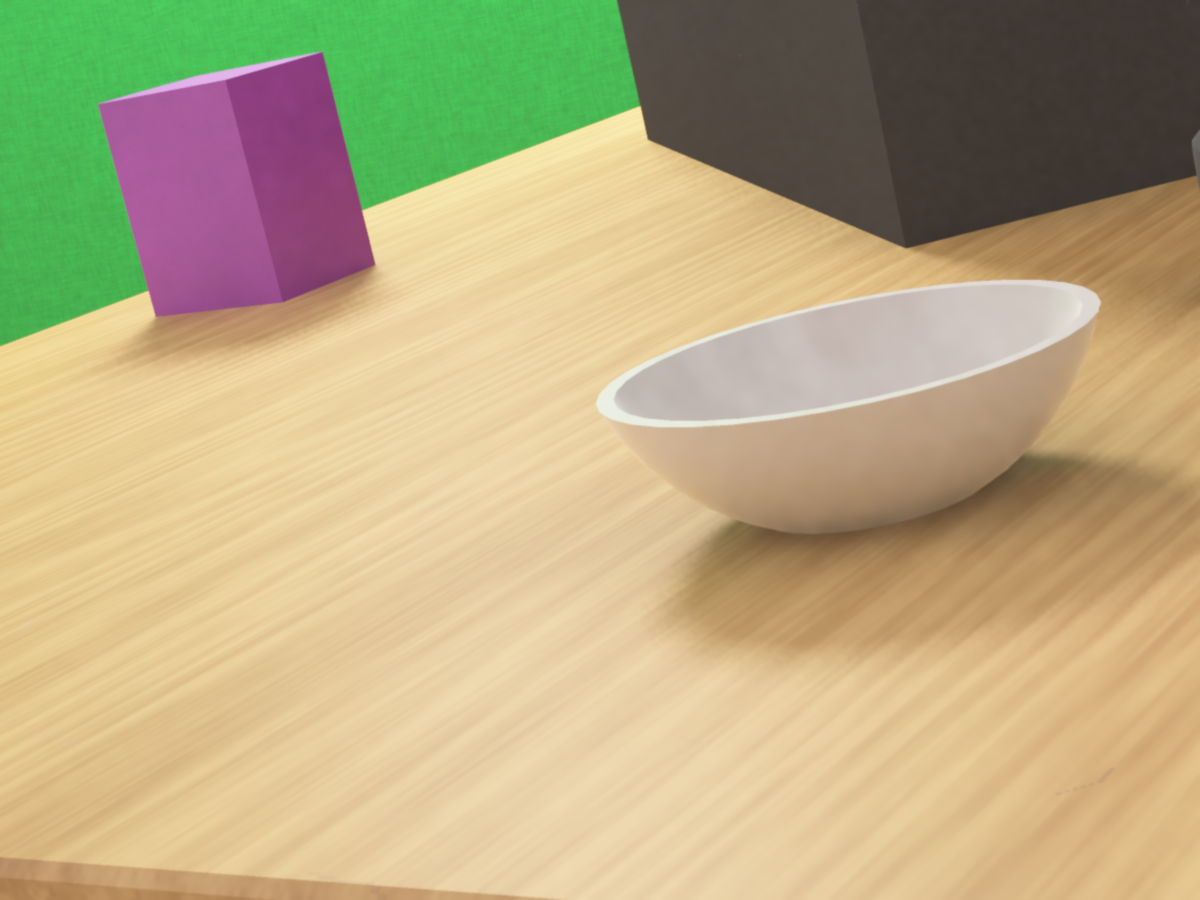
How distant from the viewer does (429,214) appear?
3.103ft

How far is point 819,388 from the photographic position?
17.51 inches

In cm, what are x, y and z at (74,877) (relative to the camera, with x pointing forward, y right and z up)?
(32.8, -7.0, -5.7)

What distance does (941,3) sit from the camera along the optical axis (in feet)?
2.06

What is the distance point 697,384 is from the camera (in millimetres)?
439

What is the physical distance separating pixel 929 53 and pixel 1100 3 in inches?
1.85

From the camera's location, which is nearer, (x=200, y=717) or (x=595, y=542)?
(x=200, y=717)

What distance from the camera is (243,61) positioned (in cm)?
306.2

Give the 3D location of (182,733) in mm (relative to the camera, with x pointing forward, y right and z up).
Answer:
(374, -64, -43)

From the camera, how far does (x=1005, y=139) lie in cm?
63.7

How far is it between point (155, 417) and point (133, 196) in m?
0.20

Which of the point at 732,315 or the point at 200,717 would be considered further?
the point at 732,315

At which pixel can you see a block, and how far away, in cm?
(238,186), 79.7 cm

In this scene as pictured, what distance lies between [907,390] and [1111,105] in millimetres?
294

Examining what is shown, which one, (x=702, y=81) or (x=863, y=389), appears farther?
(x=702, y=81)

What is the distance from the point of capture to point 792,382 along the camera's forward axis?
44.5 cm

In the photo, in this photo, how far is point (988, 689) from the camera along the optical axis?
1.033ft

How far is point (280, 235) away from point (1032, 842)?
0.57 metres
